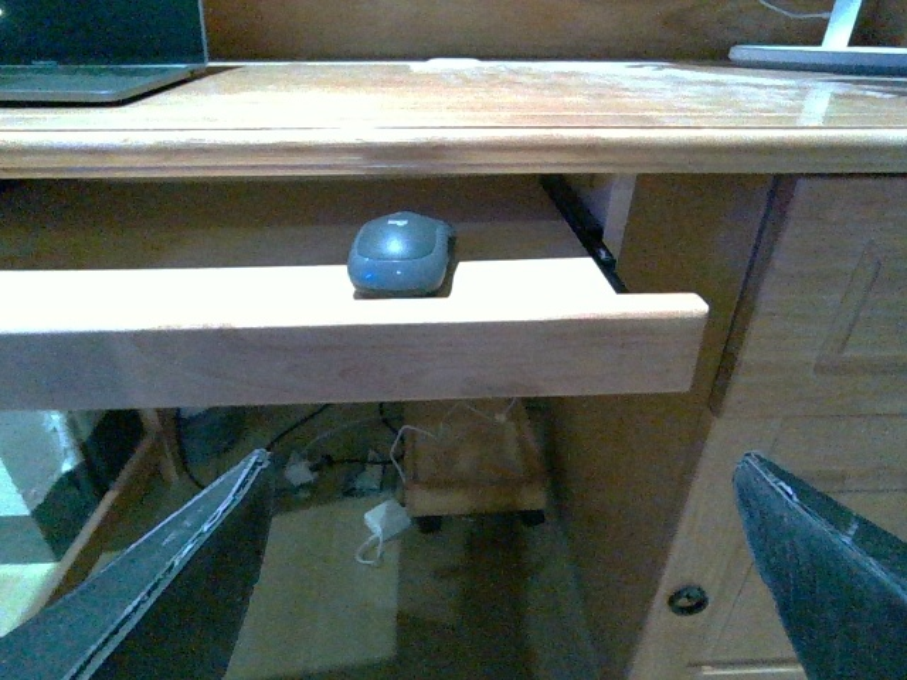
Distance of the tray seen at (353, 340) from the gripper fingertips? (Unit: cm) Number only. 15.9
